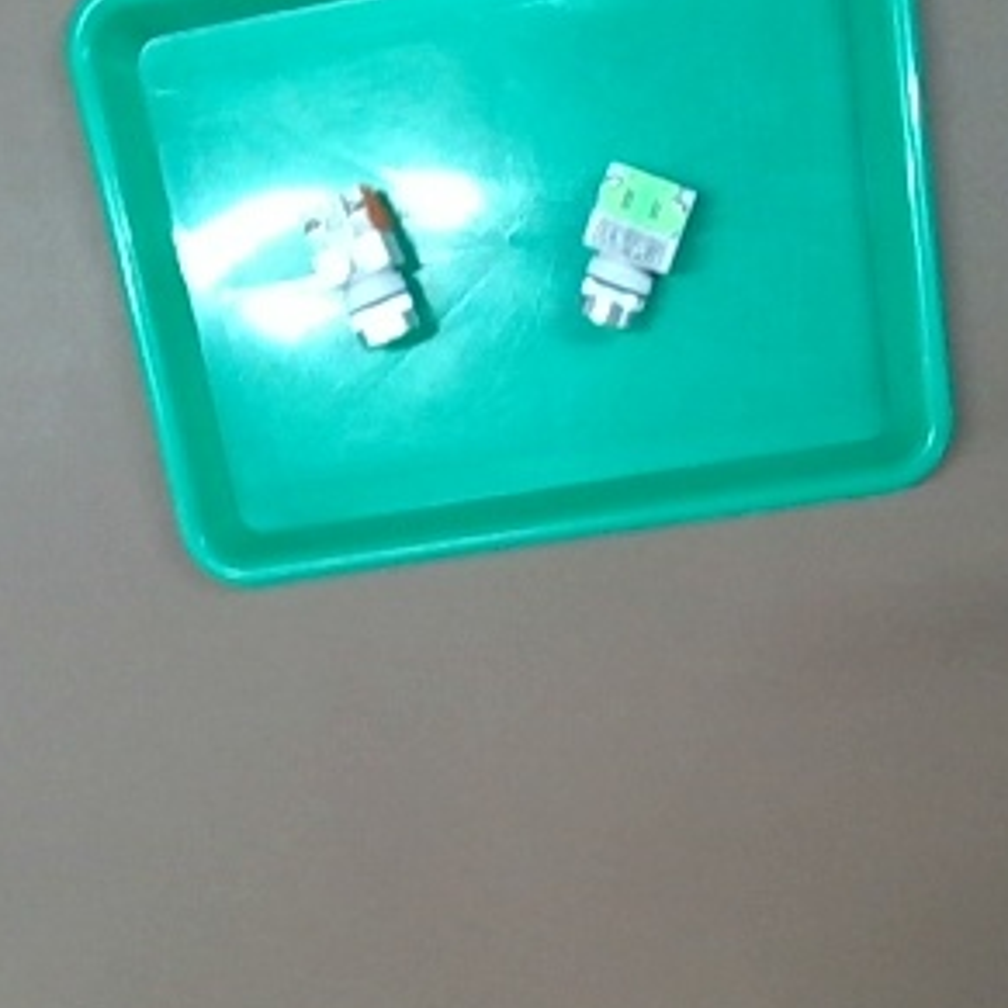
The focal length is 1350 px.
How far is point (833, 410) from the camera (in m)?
0.585
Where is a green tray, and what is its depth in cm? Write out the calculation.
Pixel: (701, 19)
Opposite edges: (130, 307), (924, 147)
Apparent size = sqrt((924 - 130)^2 + (307 - 147)^2) = 810 px
Physical size ≈ 33.6 cm
Depth = focal length * physical size / apparent size = 1350 * 33.6 / 810 = 56.0 cm
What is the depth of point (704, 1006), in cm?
67.0
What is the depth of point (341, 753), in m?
0.644
